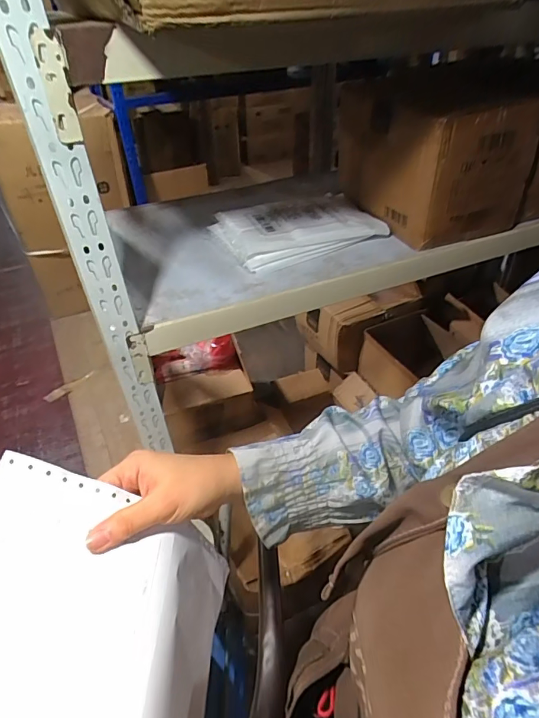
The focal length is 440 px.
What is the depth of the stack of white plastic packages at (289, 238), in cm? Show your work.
Opposite edges: (228, 250), (382, 221)
True size ~ 30.7 cm
Apparent size = sqrt((382 - 228)**2 + (250 - 221)**2) = 157 px
Depth = focal length * true size / apparent size = 440 * 30.7 / 157 = 86.0 cm
